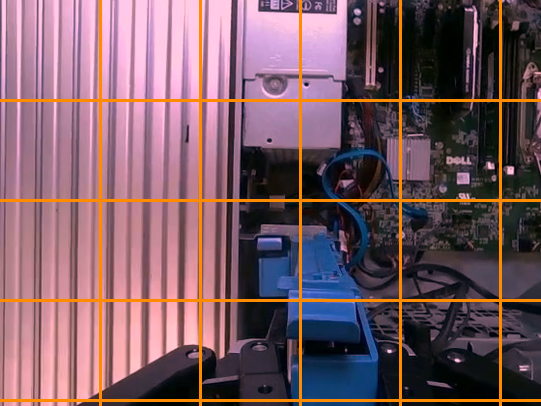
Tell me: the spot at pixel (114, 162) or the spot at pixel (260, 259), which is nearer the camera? The spot at pixel (260, 259) is nearer.
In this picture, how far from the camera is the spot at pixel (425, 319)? Its depth is about 0.349 meters.
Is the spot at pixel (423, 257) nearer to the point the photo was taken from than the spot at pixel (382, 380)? No
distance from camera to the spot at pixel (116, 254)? Looks like 0.413 meters.
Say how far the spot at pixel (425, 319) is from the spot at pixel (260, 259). Estimated: 0.191 meters.
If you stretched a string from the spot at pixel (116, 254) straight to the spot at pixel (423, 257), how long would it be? The distance is about 0.326 meters.
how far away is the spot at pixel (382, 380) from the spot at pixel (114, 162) Best guess: 0.381 meters.
